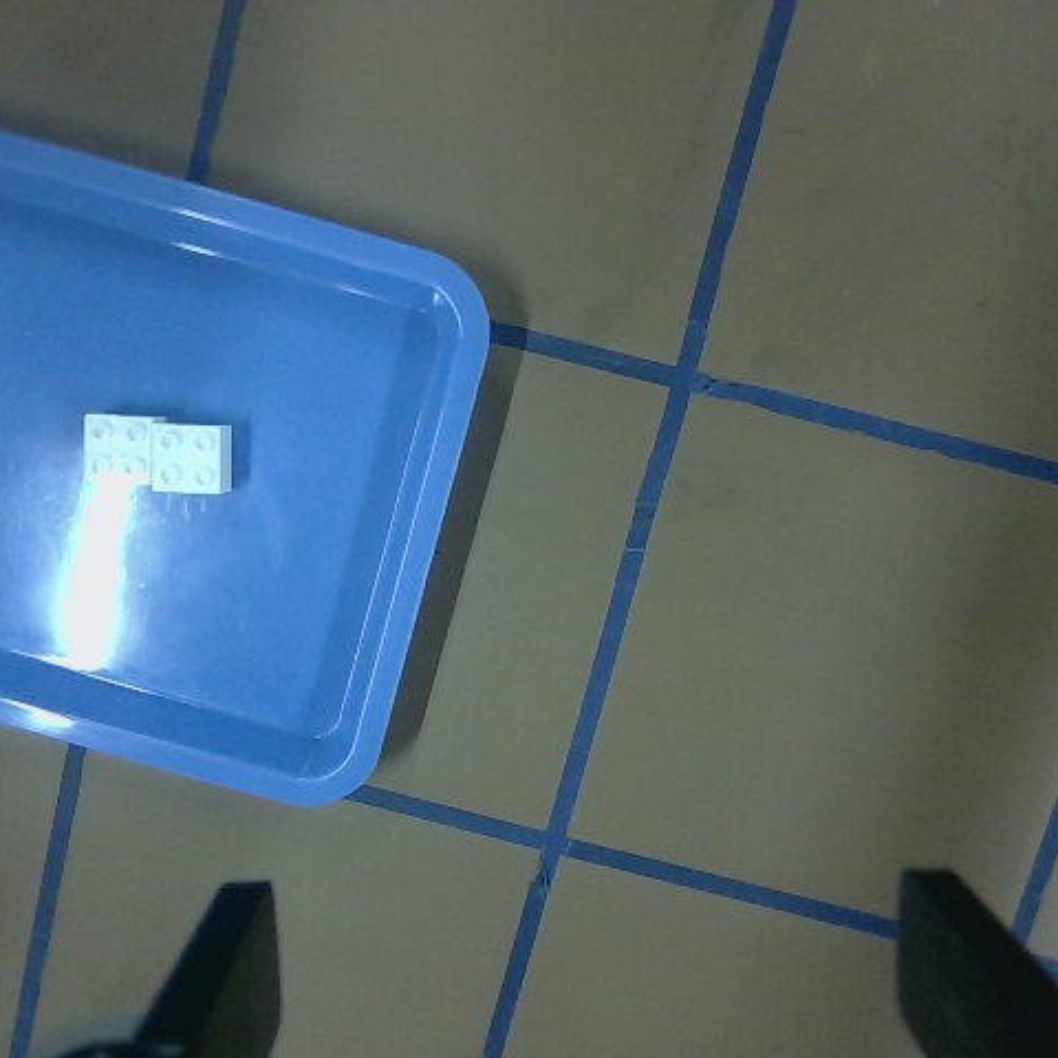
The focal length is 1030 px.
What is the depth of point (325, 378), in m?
0.489
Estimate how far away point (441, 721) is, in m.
0.510
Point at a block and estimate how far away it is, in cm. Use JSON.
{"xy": [188, 452], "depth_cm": 47.6}
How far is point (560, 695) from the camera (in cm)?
50.6
